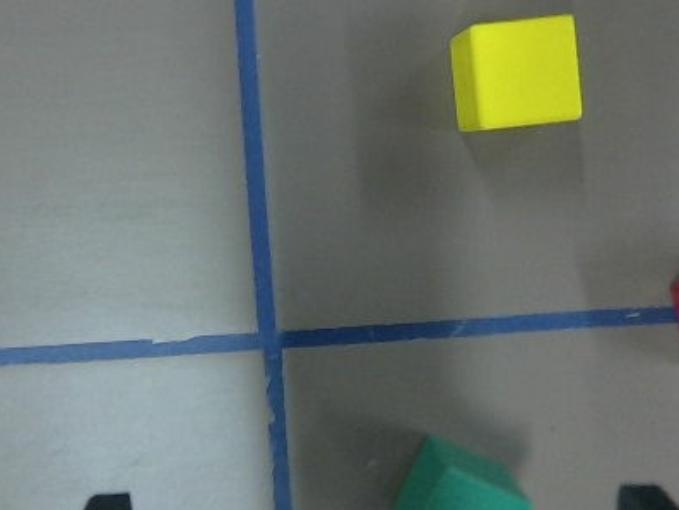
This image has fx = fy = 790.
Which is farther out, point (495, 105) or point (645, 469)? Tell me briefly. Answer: Probably point (645, 469).
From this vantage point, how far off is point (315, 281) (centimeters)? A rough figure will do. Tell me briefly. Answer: The depth is 43 centimeters.
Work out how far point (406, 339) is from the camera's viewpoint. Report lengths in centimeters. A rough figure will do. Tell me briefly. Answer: The depth is 44 centimeters.
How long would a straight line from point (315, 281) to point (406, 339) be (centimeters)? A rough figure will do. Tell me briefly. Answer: Close to 6 centimeters.
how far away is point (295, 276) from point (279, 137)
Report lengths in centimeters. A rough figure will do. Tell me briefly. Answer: The distance is about 8 centimeters.
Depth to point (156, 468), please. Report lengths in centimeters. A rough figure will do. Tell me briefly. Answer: Estimated at 44 centimeters.
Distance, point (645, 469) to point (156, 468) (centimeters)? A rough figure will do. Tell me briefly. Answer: It comes to 28 centimeters.
